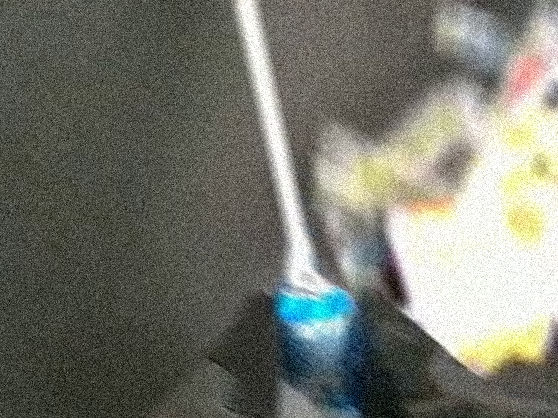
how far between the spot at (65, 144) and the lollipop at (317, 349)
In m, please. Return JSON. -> {"result_m": 0.161}
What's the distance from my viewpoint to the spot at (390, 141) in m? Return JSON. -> {"result_m": 0.243}
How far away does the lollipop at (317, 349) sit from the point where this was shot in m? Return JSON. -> {"result_m": 0.088}
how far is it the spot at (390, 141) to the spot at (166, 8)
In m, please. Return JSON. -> {"result_m": 0.127}
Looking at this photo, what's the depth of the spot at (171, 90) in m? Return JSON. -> {"result_m": 0.228}
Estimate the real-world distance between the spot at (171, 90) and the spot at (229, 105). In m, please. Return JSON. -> {"result_m": 0.027}
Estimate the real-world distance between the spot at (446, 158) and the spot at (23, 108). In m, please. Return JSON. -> {"result_m": 0.188}
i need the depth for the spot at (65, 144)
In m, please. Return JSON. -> {"result_m": 0.206}
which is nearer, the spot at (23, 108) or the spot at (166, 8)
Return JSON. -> {"result": "spot at (23, 108)"}
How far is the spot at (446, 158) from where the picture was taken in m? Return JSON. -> {"result_m": 0.230}
